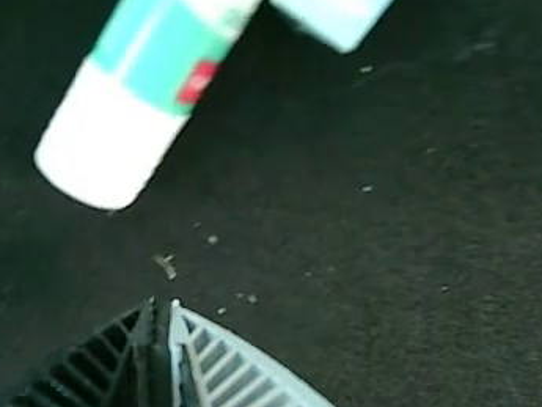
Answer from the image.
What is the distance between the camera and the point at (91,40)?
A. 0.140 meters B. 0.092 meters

A. 0.140 meters

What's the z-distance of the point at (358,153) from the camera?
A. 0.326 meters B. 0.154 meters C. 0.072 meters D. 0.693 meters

B. 0.154 meters

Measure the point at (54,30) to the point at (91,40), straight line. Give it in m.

0.008 meters.

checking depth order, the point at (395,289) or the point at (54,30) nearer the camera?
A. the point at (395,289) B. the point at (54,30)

B. the point at (54,30)

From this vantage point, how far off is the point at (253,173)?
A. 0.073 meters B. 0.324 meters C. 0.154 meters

C. 0.154 meters

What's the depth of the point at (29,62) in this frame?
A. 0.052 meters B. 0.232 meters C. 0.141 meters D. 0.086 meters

C. 0.141 meters

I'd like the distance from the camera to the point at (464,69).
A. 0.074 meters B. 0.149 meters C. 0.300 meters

B. 0.149 meters

